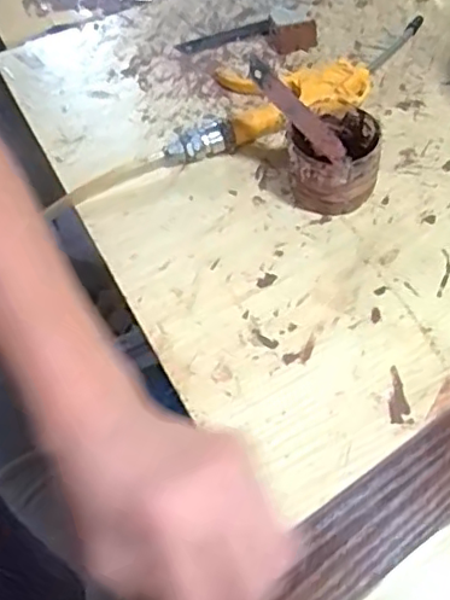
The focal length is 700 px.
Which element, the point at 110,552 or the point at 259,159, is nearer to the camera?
the point at 110,552

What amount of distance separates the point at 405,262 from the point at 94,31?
1.219ft

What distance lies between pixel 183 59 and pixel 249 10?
3.59 inches

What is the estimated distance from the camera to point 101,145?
555 millimetres

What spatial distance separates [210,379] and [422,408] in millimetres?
128

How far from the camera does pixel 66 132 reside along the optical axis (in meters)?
0.568

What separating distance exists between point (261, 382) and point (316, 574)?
0.119 m

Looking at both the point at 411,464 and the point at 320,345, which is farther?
the point at 320,345

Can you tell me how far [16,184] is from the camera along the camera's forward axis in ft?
1.263

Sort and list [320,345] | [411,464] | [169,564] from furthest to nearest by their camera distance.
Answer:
[320,345] → [411,464] → [169,564]

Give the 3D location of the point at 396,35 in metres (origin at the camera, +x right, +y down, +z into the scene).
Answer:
(0.151, -0.234, 0.596)

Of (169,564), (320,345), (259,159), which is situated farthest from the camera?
(259,159)

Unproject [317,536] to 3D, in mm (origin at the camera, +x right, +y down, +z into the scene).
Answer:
(47, 119, 356)

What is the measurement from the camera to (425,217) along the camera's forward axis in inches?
19.03

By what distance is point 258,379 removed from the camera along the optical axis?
0.428 meters

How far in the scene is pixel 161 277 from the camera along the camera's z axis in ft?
1.562

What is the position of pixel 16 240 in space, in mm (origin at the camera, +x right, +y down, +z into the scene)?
(-104, -30, 364)

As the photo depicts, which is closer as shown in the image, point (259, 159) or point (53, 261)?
point (53, 261)

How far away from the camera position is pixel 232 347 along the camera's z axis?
44.1 cm

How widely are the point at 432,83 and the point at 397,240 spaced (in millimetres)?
169

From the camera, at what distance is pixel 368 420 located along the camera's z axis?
406 mm

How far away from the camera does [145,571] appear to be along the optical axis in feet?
0.957

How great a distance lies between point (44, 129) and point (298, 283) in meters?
0.255
